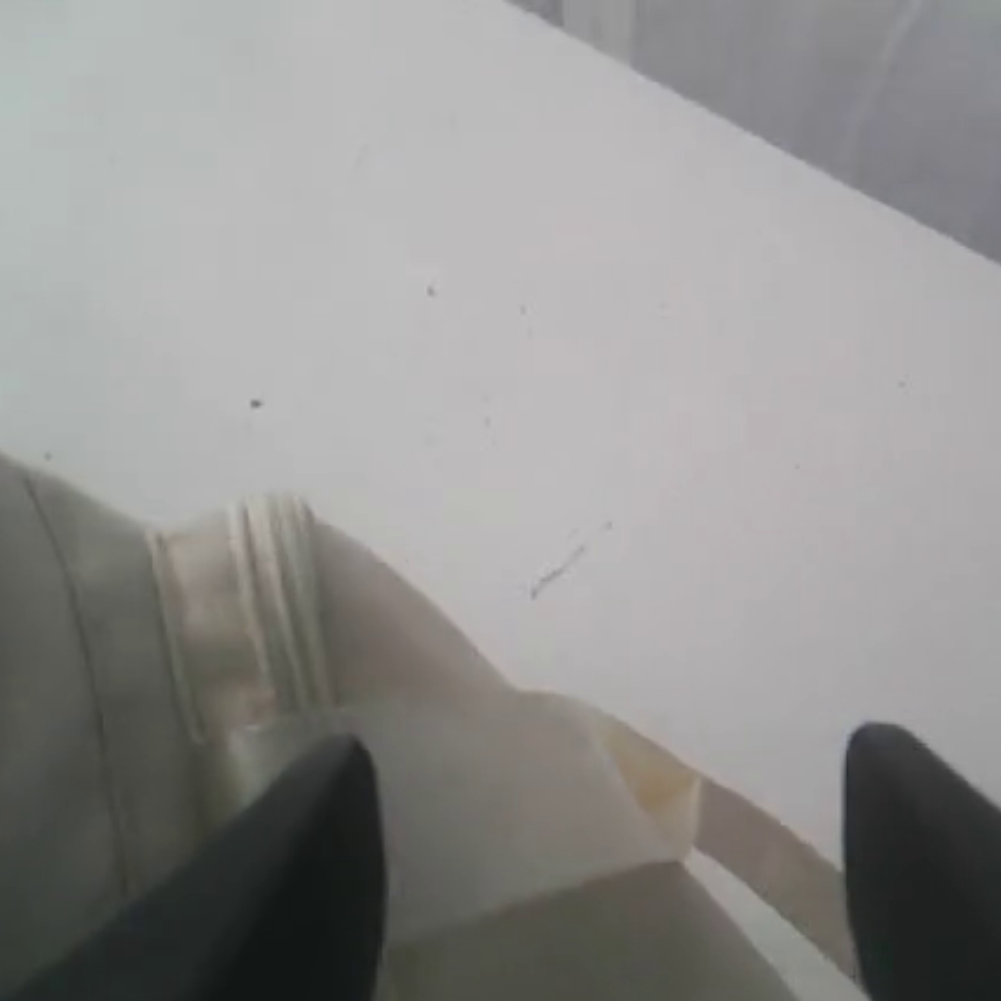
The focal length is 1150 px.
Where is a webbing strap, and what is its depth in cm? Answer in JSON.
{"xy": [781, 856], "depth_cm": 33.3}
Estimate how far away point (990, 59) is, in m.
0.54
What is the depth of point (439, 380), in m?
0.45
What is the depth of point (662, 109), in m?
0.59
